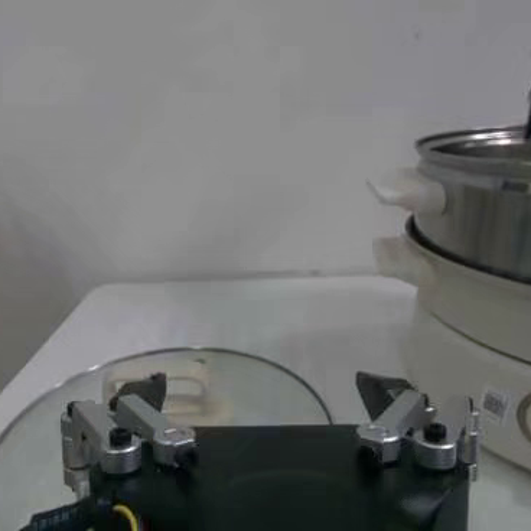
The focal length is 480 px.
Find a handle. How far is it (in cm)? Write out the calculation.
Location: (404, 191)
Endpoints: (371, 190), (443, 190)
Size in pixels = 443 - 371 = 72 px
Physical size ≈ 5.2 cm
Distance = focal length * physical size / size in pixels = 480 * 5.2 / 72 = 34.7 cm
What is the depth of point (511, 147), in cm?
45.9
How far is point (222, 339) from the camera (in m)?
0.551
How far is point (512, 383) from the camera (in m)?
0.314
